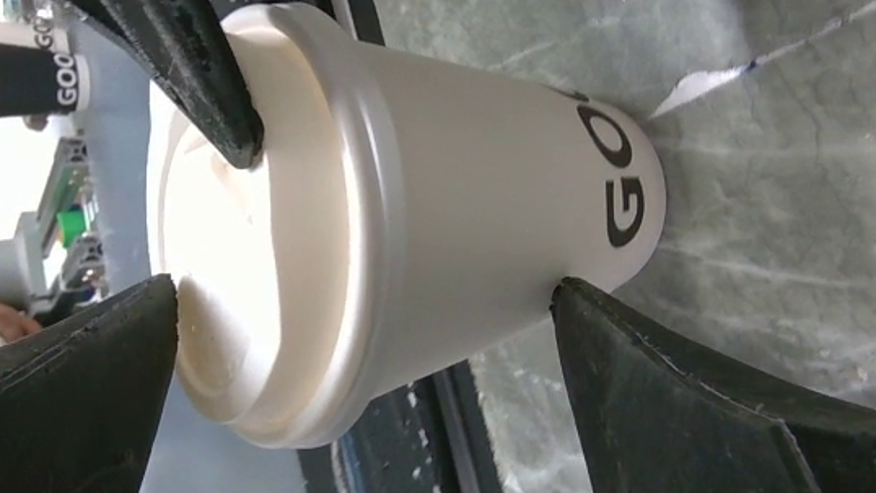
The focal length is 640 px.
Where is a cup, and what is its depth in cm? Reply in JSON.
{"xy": [414, 213], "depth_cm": 10.6}
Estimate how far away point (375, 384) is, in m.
0.111
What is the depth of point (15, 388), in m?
0.084
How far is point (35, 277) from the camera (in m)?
0.929
